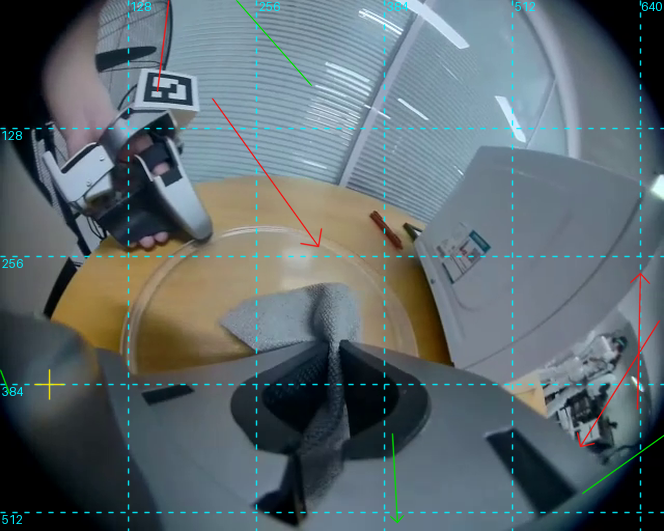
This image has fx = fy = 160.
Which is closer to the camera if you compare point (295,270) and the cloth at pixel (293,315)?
The cloth at pixel (293,315)

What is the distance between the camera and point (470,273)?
15.2 centimetres

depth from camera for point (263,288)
13.8 centimetres

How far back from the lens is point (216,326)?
9.9 centimetres

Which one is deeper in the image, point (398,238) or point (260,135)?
Point (260,135)

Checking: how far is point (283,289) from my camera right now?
14.6 centimetres

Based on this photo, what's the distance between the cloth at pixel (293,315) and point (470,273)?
20.2 centimetres

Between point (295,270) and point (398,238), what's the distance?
28.8 centimetres

